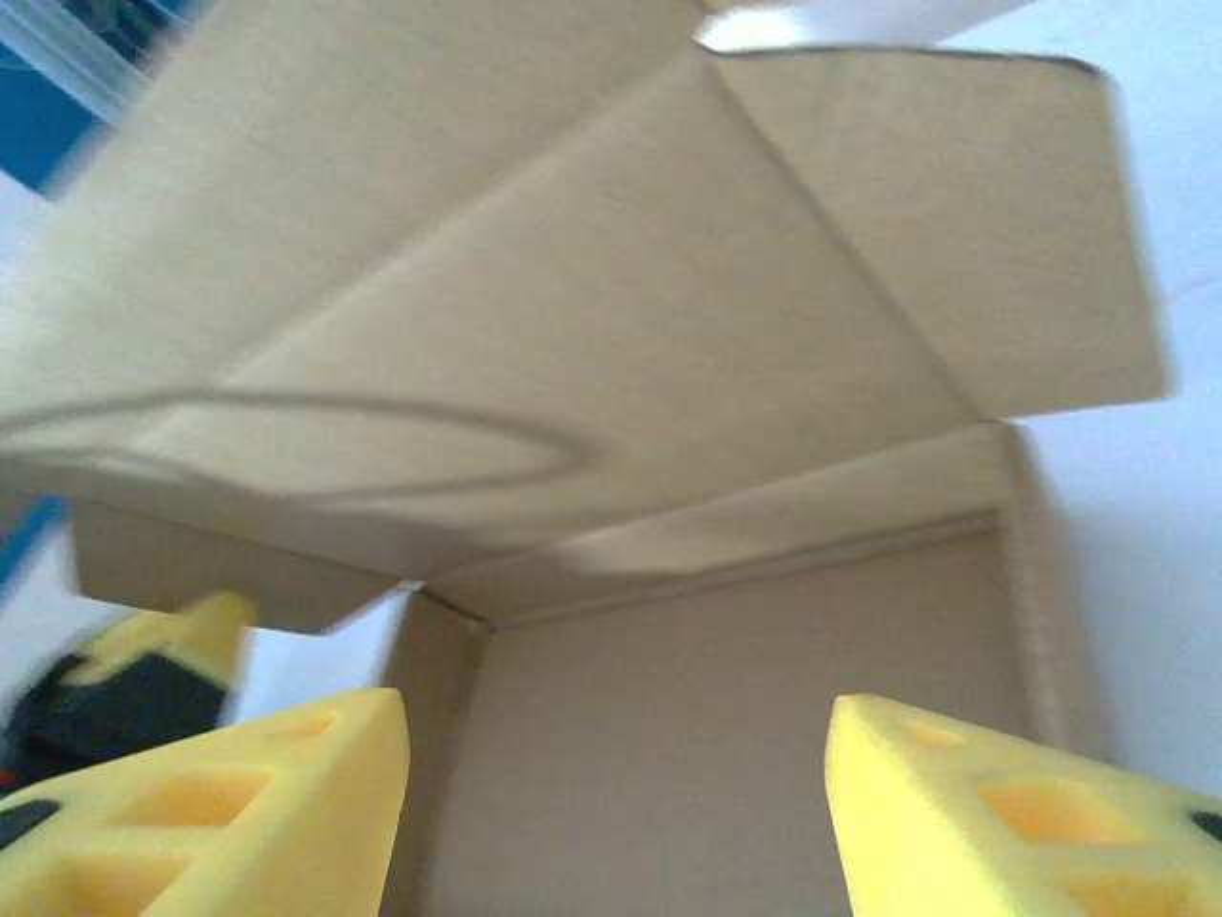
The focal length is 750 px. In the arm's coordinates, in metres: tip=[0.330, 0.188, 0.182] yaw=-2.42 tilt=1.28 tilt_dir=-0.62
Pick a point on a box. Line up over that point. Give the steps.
Box: pixel (631, 339)
Where the gripper would land: below the picture
Offset right in the picture ~ -0.011 m
Offset up in the picture ~ 0.103 m
Picture right, in the arm's axes = (cos(yaw), sin(yaw)) = (cos(-2.42), sin(-2.42)) = (-0.751, -0.661)
Picture up, in the arm's axes = (-sin(yaw), cos(yaw)) = (0.661, -0.751)
Move = offset right * picture right + offset up * picture up = -0.011 * (-0.751, -0.661) + 0.103 * (0.661, -0.751) = (0.076, -0.070) m
Goal = tip + move = (0.330, 0.188) + (0.076, -0.070) = (0.406, 0.118) m
Length of the move = sqrt(0.076**2 + (-0.070)**2) = 0.103 m
Lined up to begin with (within 0.02 m)? 0.103 >= 0.02, so no
